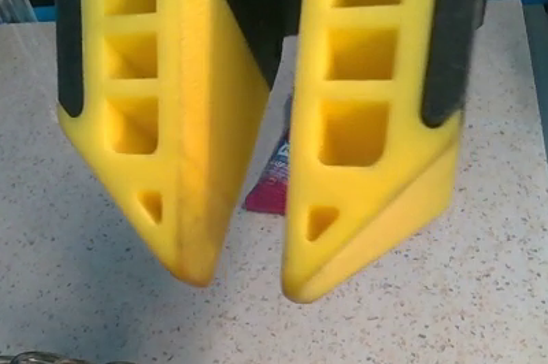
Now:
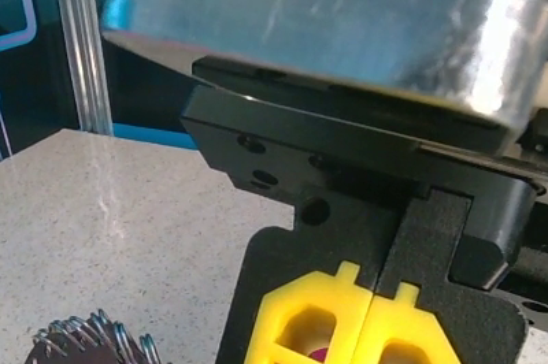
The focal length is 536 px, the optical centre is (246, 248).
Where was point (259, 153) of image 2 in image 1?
moved
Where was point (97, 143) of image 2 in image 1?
[22, 32]
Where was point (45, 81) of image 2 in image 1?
out of view
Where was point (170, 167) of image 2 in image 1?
hidden
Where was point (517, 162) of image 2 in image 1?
out of view
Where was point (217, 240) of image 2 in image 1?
hidden
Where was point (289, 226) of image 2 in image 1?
hidden
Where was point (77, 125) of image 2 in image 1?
out of view
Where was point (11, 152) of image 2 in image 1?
out of view
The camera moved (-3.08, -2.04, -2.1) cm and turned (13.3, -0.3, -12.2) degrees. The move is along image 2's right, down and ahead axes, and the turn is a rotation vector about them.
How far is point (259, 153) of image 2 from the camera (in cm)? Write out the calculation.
In image 1: it moved, so can't triangulate
Depth ≈ 11.2 cm
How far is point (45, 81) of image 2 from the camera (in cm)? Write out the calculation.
In image 1: out of view, so can't triangulate
Depth ≈ 78.4 cm
